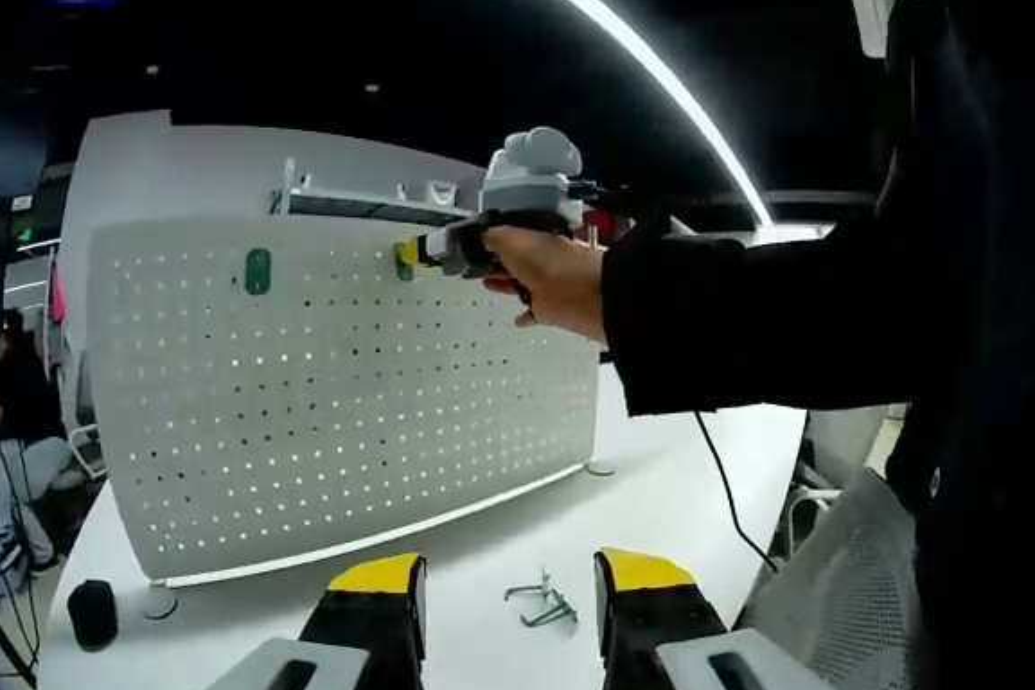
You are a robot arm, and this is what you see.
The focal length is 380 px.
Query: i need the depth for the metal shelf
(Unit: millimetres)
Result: approx. 2094 millimeters
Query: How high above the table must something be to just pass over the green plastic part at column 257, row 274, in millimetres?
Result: approx. 331 millimeters
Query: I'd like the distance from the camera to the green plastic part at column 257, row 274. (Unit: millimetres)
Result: approx. 295 millimeters
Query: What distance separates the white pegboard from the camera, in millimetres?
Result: approx. 317 millimeters
